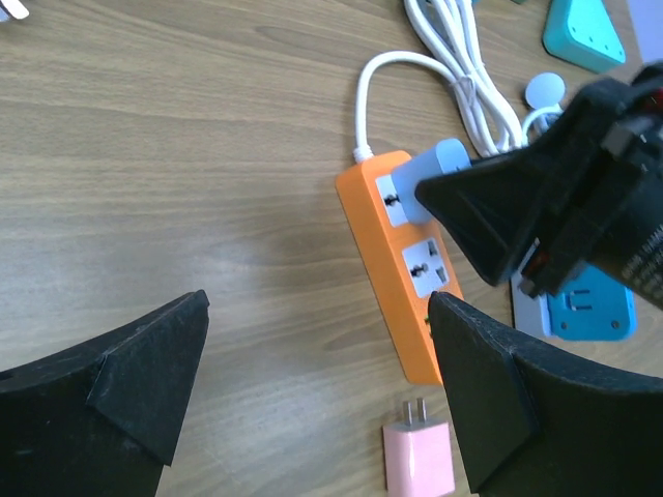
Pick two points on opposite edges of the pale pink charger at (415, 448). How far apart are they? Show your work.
Physical size ≈ 4.4 cm
Opposite edges: (384, 451), (451, 445)
Size in pixels = √((451 - 384)² + (451 - 445)²) = 67 px
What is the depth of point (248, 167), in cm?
24.8
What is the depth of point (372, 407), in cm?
26.5
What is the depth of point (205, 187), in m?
0.231
